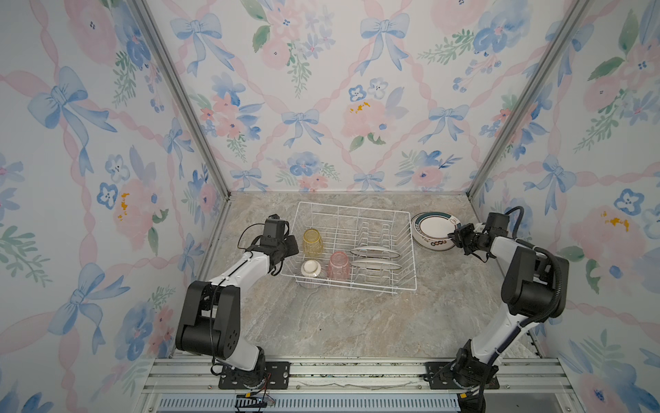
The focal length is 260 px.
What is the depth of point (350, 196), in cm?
122.5
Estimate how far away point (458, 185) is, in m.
1.243
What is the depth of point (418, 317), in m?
0.869
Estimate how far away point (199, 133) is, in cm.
98.7
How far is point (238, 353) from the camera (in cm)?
56.3
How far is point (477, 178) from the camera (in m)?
1.185
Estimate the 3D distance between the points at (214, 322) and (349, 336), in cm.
48.6
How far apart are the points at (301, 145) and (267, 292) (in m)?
0.595
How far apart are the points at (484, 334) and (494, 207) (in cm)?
65.7
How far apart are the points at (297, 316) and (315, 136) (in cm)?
68.6
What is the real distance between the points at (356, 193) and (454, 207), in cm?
45.2
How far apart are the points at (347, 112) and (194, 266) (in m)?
0.837
